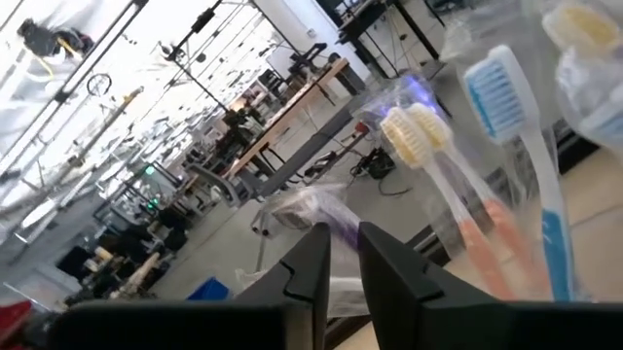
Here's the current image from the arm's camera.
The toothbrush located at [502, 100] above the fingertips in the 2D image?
Yes.
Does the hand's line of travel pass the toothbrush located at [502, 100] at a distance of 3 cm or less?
No.
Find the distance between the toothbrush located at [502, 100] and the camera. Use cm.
Roughly 11.5 cm.
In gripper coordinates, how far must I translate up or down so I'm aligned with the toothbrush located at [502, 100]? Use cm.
4.3 cm up.
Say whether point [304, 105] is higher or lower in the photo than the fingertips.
Higher.
